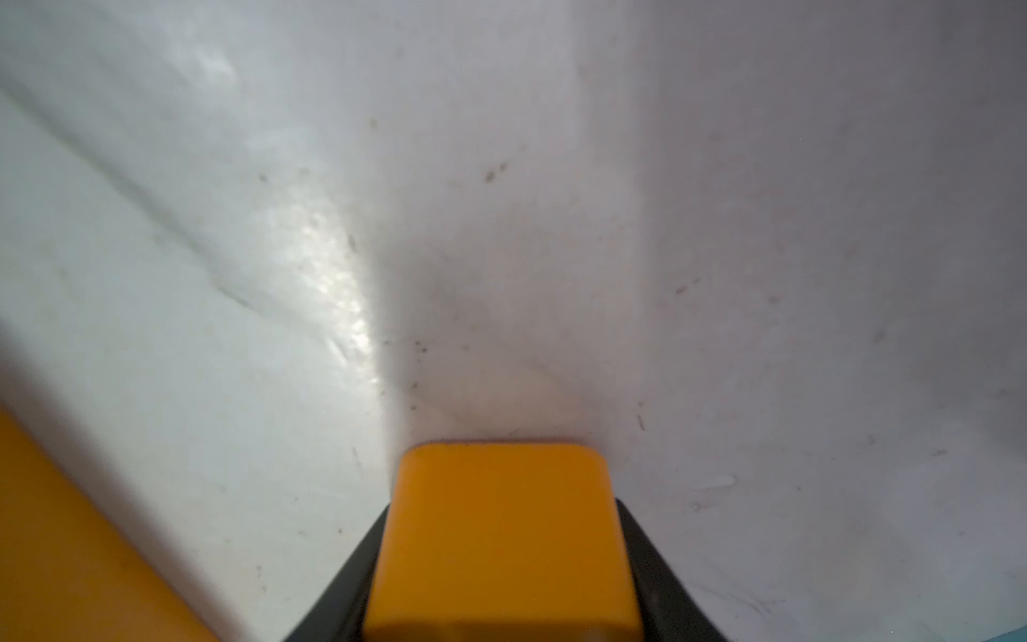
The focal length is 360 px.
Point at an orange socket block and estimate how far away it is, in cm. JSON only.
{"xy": [504, 556], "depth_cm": 6.6}
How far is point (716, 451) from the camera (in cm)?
9.0
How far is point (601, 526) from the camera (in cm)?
7.0
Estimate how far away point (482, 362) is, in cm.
7.1
